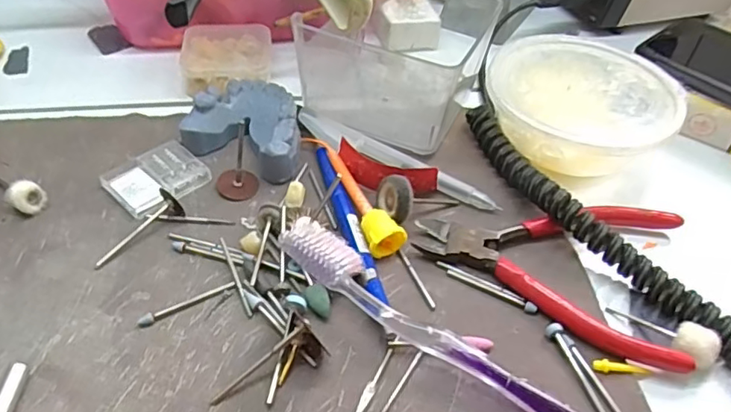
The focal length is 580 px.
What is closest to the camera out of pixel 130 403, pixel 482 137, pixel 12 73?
pixel 130 403

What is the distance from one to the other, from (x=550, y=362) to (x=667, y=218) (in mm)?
111

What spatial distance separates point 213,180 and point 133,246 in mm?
55

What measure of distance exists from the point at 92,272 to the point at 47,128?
0.12 meters

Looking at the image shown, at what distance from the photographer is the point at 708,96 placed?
341 millimetres

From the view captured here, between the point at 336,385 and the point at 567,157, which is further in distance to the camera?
the point at 567,157

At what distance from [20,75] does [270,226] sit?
217mm

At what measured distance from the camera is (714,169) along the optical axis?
0.34 meters

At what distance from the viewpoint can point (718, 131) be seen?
1.126ft

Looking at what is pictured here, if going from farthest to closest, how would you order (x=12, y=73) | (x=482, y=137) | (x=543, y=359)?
(x=12, y=73) > (x=482, y=137) > (x=543, y=359)

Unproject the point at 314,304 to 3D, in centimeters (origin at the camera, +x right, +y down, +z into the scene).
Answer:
(-2.2, 4.2, 24.8)

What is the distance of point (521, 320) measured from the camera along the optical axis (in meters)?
0.26

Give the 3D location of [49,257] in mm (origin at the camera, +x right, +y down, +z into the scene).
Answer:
(-145, 23, 266)

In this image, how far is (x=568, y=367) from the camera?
0.24 meters

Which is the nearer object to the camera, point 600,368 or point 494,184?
point 600,368

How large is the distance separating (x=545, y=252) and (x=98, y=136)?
0.25 meters

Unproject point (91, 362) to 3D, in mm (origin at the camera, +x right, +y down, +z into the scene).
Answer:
(-109, 62, 231)

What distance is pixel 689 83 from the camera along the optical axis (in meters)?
0.34

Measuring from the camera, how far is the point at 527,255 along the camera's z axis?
28.2 cm

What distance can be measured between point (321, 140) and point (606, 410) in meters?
0.19

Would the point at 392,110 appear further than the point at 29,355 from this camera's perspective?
Yes

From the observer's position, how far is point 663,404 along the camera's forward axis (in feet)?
0.78

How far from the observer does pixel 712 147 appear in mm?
349
